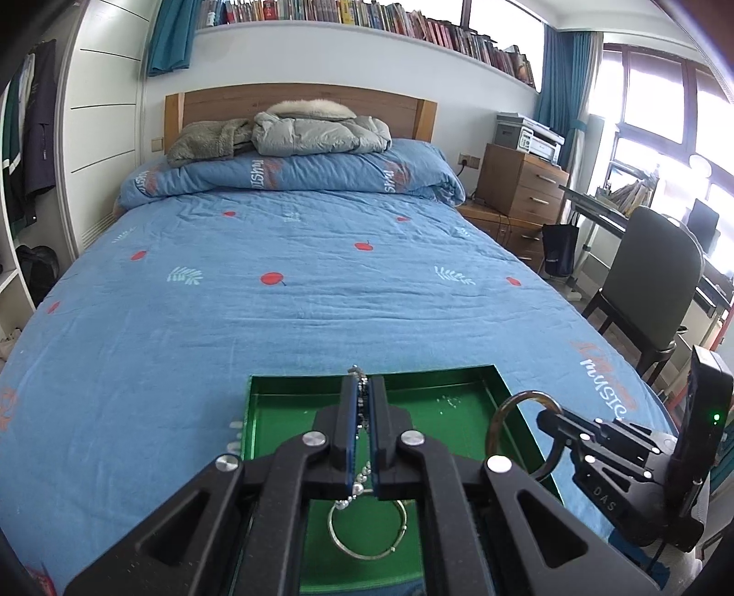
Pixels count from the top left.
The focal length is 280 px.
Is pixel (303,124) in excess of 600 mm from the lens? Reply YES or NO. YES
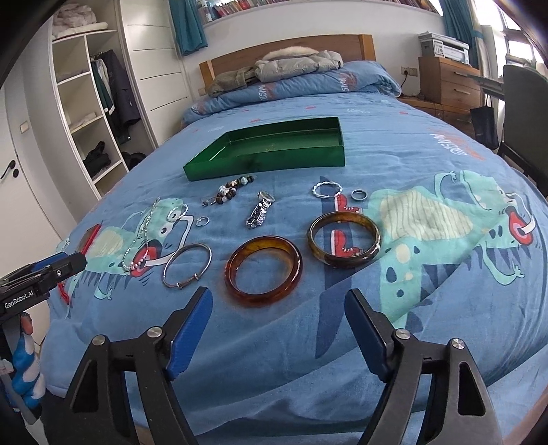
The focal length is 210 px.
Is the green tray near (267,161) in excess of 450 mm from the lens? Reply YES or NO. NO
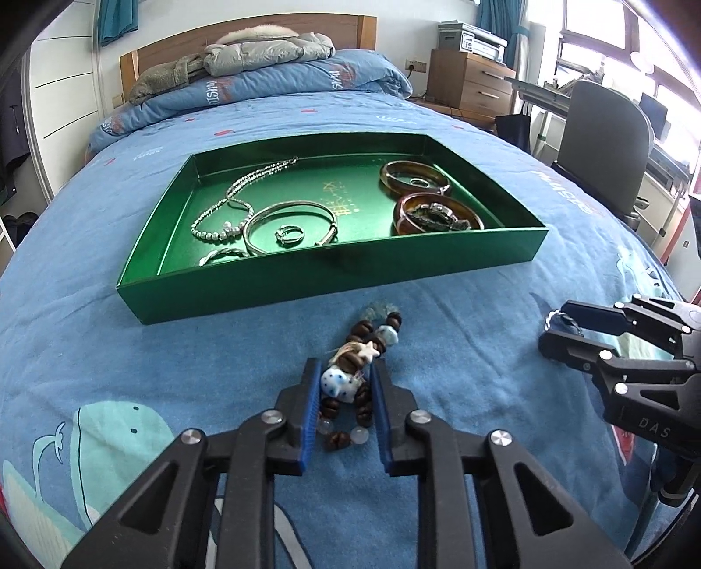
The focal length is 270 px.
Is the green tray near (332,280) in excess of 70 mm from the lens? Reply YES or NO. YES
